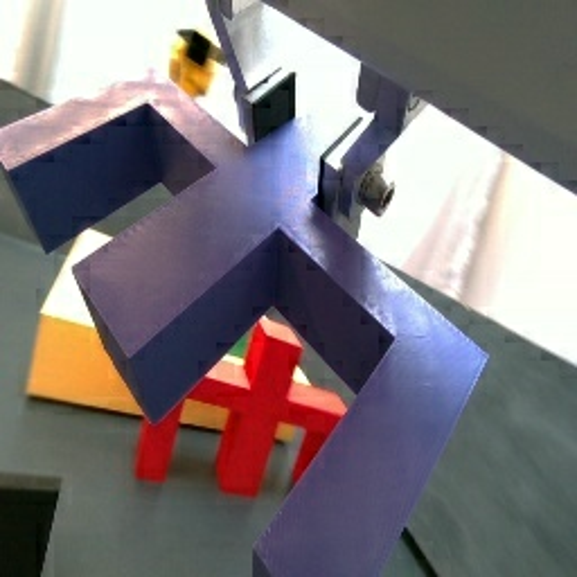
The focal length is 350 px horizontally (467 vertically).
### What's the z-distance of the surface at column 167, row 354 from the camera? I need it in centimeters. Use a full sentence.
Looking through the camera, the surface at column 167, row 354 is about 13.6 centimetres away.

### What's the z-distance of the surface at column 174, row 122 from the camera? I need it in centimeters. Use a full sentence.
Looking through the camera, the surface at column 174, row 122 is about 19.0 centimetres away.

### What's the z-distance of the surface at column 170, row 388 from the camera? I need it in centimeters. Use a full sentence.
Looking through the camera, the surface at column 170, row 388 is about 14.5 centimetres away.

### What's the z-distance of the surface at column 100, row 506 from the camera? I need it in centimeters. Use a full sentence.
Looking through the camera, the surface at column 100, row 506 is about 21.4 centimetres away.

### What's the z-distance of the surface at column 454, row 179 from the camera? I need it in centimeters. Use a full sentence.
Looking through the camera, the surface at column 454, row 179 is about 75.7 centimetres away.

### What's the z-distance of the surface at column 499, row 395 from the camera? I need it in centimeters. Use a full sentence.
Looking through the camera, the surface at column 499, row 395 is about 35.2 centimetres away.

### Estimate the distance that separates the surface at column 167, row 354 and the surface at column 499, row 395. I need it in centimeters. Use a full sentence.
The distance from the surface at column 167, row 354 to the surface at column 499, row 395 is 34.6 centimetres.

### Distance from the surface at column 454, row 179 to the surface at column 521, row 418? I need it in centimeters. Use a full sentence.
The distance of the surface at column 521, row 418 from the surface at column 454, row 179 is about 52.8 centimetres.

